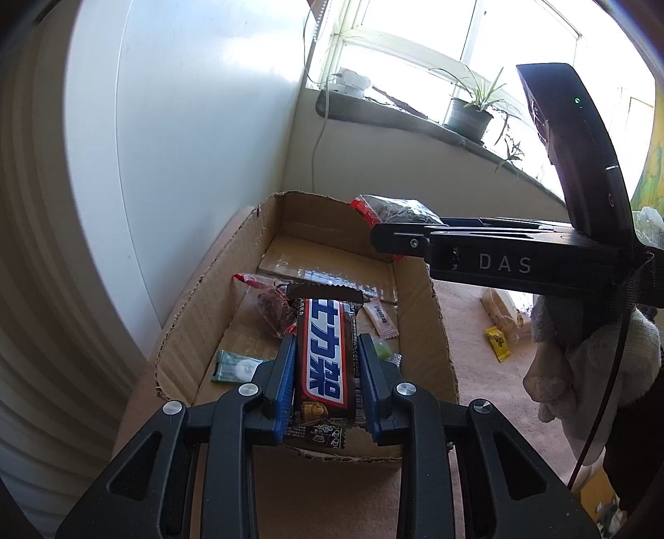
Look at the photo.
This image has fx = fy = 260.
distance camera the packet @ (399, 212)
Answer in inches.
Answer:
6.4 in
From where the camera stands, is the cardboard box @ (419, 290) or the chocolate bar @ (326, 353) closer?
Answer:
the chocolate bar
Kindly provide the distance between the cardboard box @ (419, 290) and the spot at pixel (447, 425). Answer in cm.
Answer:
17.6 cm
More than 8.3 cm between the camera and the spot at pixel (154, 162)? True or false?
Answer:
true
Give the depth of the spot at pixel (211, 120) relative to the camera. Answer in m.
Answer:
0.191 m
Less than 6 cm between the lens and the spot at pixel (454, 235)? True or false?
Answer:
false
